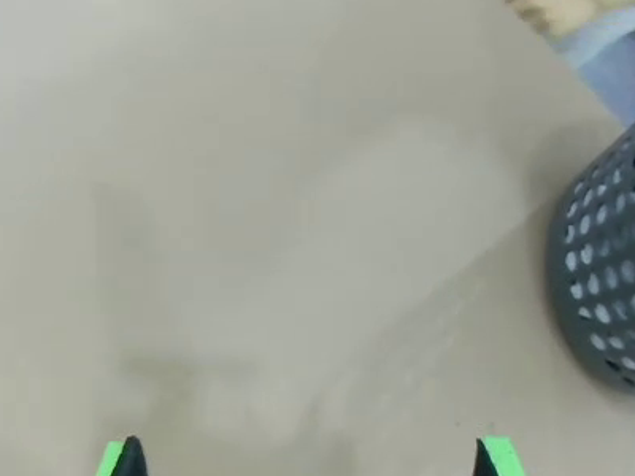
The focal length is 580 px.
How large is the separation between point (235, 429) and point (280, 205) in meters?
0.148

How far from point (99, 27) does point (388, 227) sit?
259 millimetres

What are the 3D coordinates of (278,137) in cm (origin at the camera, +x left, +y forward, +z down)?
(2.7, 39.6, -7.0)

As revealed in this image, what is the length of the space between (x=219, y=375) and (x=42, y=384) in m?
0.113

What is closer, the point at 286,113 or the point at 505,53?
the point at 286,113

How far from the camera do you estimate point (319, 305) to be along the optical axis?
371 mm

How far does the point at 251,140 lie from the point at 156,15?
12.8cm

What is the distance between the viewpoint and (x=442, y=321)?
15.20 inches

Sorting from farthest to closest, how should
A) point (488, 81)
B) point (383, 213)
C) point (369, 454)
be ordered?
point (488, 81)
point (383, 213)
point (369, 454)

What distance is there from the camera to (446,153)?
1.382 ft

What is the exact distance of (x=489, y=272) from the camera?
0.404 meters

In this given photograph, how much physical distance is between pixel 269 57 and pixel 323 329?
0.201 metres

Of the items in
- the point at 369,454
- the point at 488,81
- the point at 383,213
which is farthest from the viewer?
the point at 488,81

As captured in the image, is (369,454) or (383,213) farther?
(383,213)

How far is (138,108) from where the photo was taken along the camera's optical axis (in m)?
0.380

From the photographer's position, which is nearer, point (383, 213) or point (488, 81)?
point (383, 213)

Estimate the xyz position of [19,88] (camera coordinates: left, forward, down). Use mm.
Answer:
(212, 366, -111)

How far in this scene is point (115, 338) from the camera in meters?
0.338

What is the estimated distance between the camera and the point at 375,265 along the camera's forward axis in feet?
1.266

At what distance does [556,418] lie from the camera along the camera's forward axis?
0.387 m

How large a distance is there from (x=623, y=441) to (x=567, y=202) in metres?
0.197

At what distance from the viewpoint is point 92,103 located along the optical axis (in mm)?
374

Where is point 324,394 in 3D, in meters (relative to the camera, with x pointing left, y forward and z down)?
(-0.004, 0.357, 0.099)
